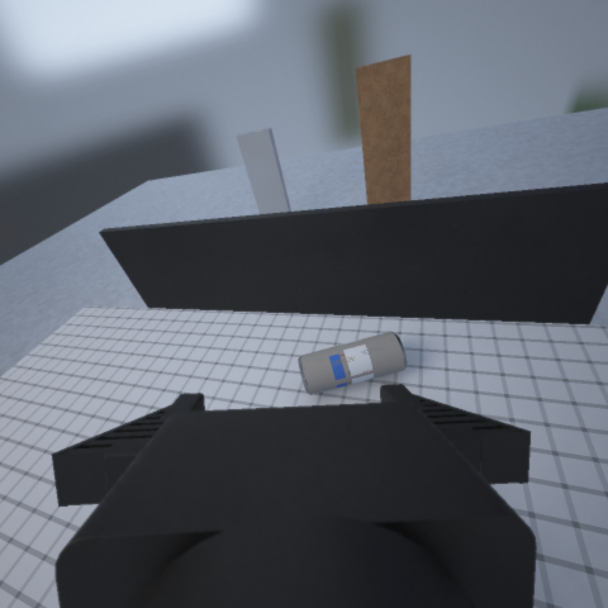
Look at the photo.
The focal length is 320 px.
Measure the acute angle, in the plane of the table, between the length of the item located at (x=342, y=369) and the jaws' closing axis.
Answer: Approximately 6 deg
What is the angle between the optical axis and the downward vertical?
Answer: Approximately 53 deg
